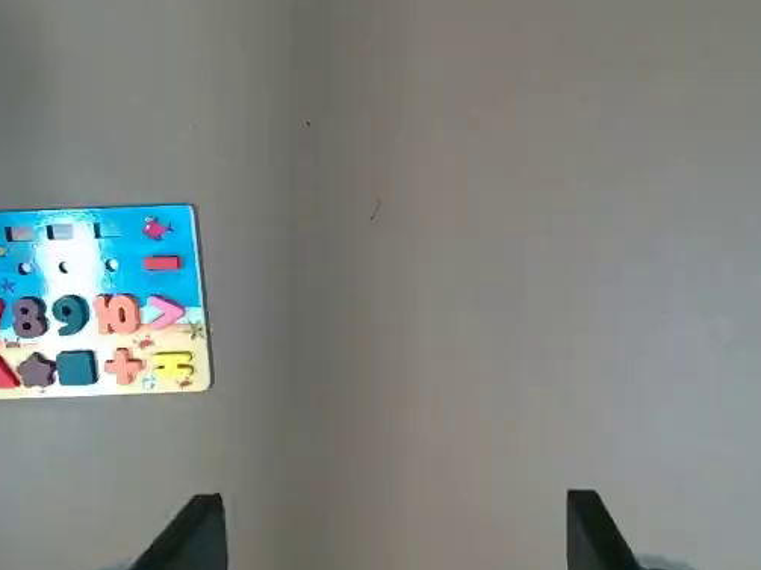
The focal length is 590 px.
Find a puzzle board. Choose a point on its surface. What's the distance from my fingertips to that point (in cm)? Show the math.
Where the fingertips would meet: pixel (401, 495), depth ≈ 15.6 cm
Puzzle board: pixel (73, 301), depth ≈ 55.1 cm
Forward = object depth − fingertip depth = 55.1 − 15.6 = 39.5 cm
Right of the fingertips ≈ -33.2 cm
Down from the fingertips ≈ -4.4 cm
Straight-line distance = √(forward² + right² + down²) = √(39.5² + (-33.2)² + (-4.4)²) = 51.8 cm
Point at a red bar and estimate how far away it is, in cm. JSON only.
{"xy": [161, 263], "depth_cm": 54.7}
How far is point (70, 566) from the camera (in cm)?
59.7
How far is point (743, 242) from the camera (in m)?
0.539
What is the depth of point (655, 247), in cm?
54.1
